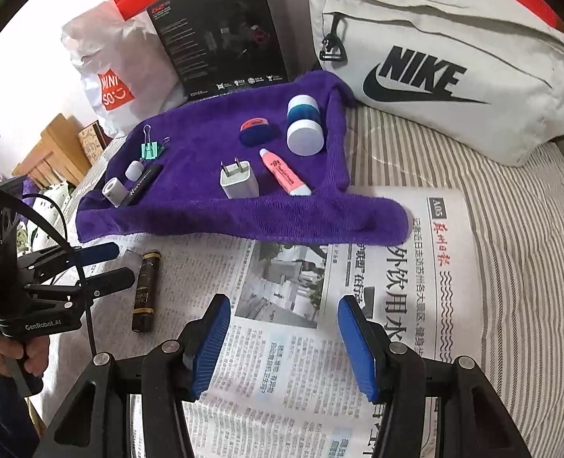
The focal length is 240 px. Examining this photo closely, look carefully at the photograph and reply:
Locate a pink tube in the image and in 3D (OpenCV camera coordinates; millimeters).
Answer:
[284,172], at (2, -50, 214)

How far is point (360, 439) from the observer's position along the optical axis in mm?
98

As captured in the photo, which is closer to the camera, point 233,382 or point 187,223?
point 233,382

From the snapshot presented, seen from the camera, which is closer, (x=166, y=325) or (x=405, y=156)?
(x=166, y=325)

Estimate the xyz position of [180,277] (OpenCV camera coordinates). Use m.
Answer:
(-0.089, 0.042, 0.198)

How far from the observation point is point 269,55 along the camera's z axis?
0.32 m

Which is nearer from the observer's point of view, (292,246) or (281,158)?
(292,246)

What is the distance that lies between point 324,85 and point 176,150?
0.711ft

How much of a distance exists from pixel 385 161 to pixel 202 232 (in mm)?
188

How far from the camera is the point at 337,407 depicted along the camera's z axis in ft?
0.38

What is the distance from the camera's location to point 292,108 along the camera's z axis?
0.24 m

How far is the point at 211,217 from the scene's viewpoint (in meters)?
0.19

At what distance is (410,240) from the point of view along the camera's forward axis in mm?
163

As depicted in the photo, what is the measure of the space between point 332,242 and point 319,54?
250mm

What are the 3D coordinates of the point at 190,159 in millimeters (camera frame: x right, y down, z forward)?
(-116, -89, 286)

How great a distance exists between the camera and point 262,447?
107 millimetres

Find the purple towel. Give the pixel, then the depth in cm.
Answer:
(208, 206), 18.4 cm

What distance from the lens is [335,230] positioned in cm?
17.1

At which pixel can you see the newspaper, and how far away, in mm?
[304,365], 136 mm

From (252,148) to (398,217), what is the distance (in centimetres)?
17.9

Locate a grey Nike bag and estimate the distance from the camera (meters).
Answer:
(438, 67), 0.163 meters
